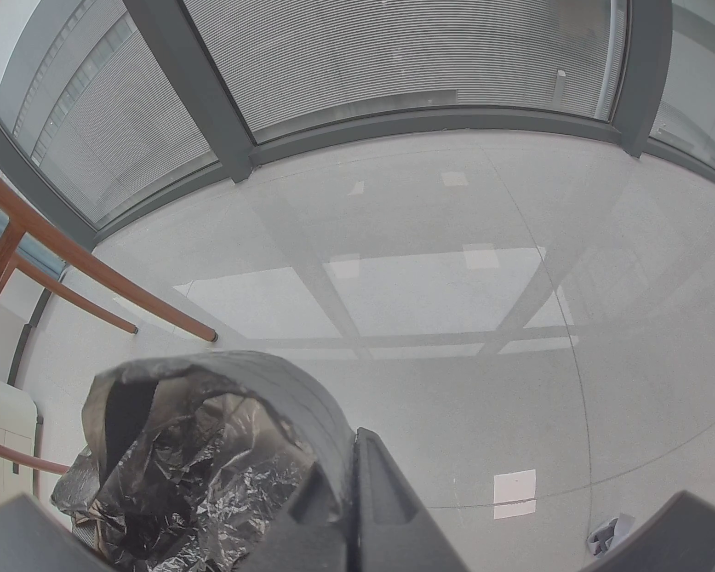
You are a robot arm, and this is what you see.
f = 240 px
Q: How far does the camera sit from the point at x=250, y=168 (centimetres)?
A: Maybe 81.1 cm.
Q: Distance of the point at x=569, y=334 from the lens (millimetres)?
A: That's 288 mm.
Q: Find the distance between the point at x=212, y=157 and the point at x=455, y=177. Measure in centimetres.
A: roughly 97.8 cm
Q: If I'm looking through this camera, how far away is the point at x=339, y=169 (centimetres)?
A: About 65.8 cm from the camera.
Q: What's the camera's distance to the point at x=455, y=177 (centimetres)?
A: Maybe 53.3 cm.
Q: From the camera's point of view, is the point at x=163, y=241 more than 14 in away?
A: yes
